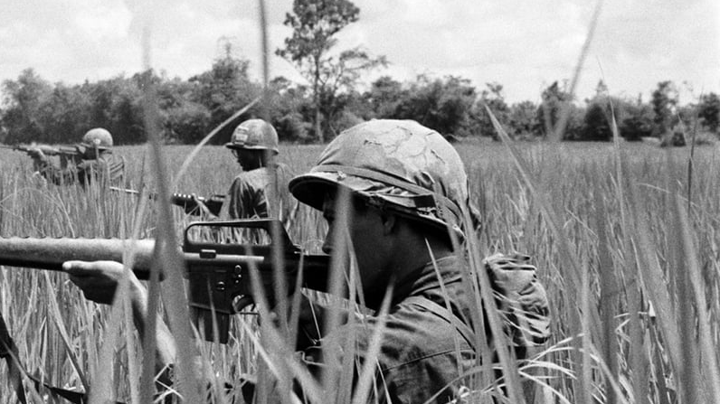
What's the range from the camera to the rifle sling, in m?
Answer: roughly 2.45 m
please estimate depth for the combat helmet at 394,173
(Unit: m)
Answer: roughly 2.47 m
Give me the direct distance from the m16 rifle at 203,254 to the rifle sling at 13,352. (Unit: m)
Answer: roughly 0.35 m
